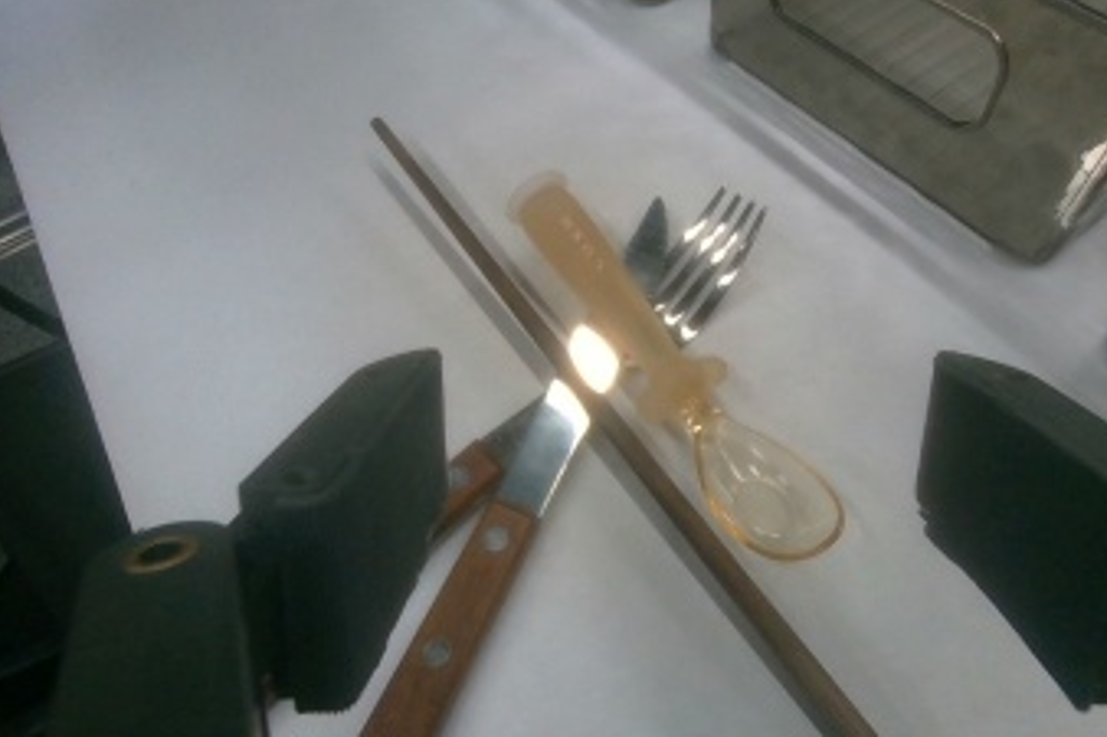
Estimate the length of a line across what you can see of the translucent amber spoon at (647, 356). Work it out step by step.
Real span ≈ 12.9 cm
Edge pixels: (514, 202), (815, 552)
Span in the image = √((815 − 514)² + (552 − 202)²) = 462 px
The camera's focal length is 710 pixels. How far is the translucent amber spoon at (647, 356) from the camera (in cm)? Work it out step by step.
Distance = focal length × real span ÷ span in the image = 710 × 12.9 ÷ 462 = 19.8 cm
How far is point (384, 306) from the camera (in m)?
0.220
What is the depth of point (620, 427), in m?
0.190
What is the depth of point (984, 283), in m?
0.214
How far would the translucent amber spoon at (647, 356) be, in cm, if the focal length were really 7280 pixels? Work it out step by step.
Distance = focal length × real span ÷ span in the image = 7280 × 12.9 ÷ 462 = 203.3 cm
